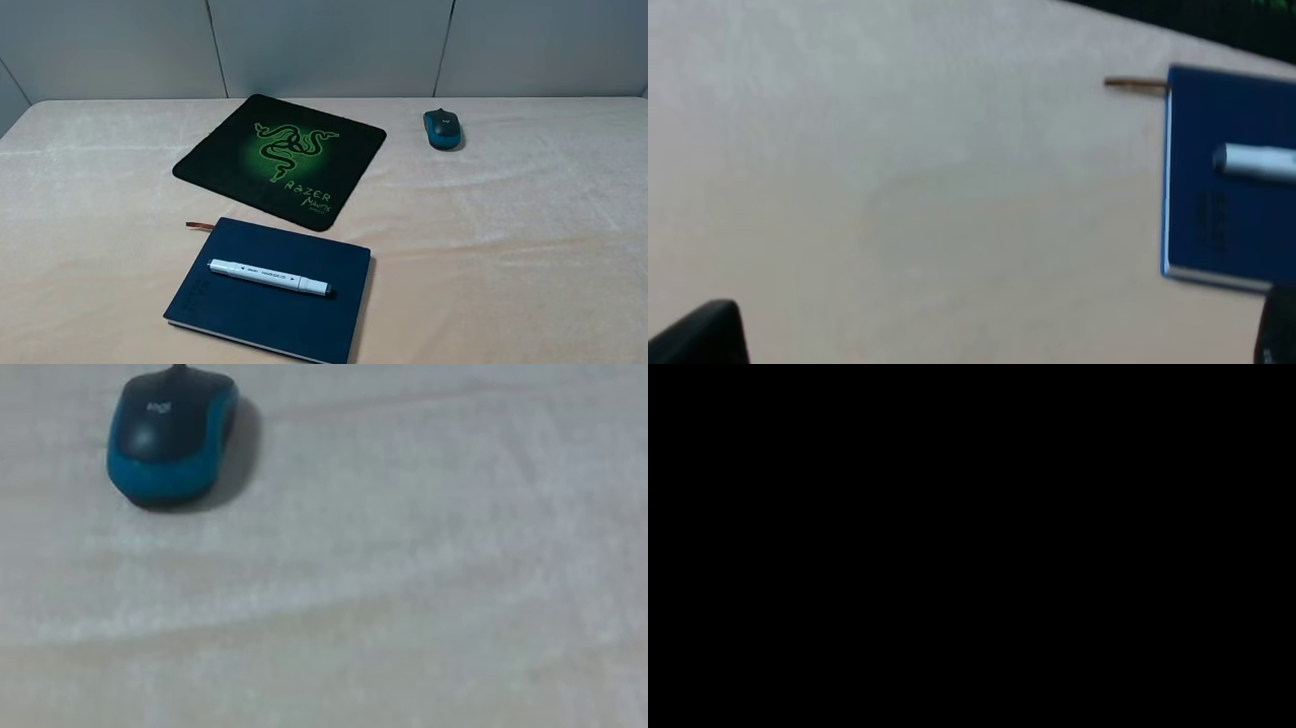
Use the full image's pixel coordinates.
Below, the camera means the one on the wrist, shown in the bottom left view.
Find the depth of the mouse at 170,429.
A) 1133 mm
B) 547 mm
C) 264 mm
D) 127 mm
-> B) 547 mm
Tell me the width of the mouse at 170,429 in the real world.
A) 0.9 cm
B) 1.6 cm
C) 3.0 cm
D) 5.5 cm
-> D) 5.5 cm
